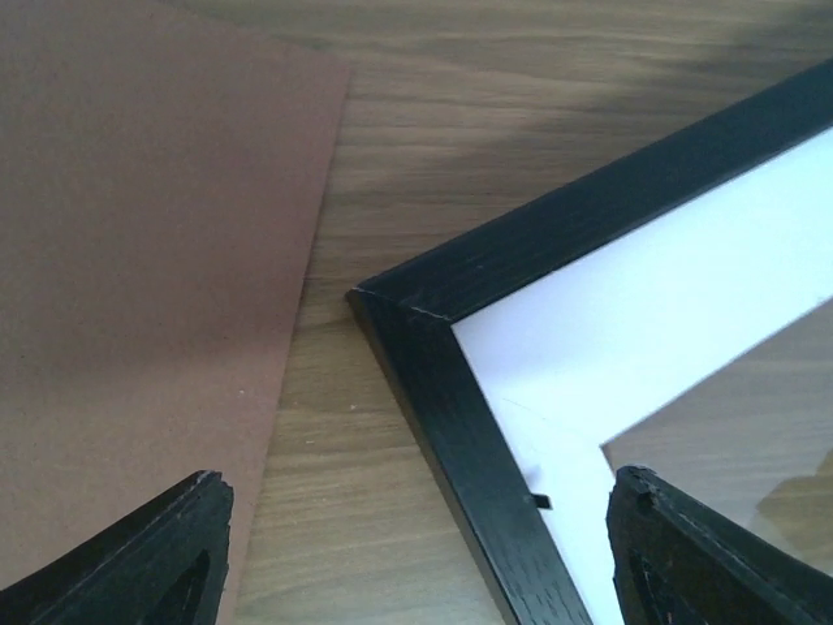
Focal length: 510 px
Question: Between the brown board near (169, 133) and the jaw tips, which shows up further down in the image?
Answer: The jaw tips.

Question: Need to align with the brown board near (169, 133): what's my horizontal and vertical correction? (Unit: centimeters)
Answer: 7 centimeters left, 6 centimeters up.

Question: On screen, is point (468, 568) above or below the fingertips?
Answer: Below.

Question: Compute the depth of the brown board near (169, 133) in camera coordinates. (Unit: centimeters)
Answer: 14 centimeters.

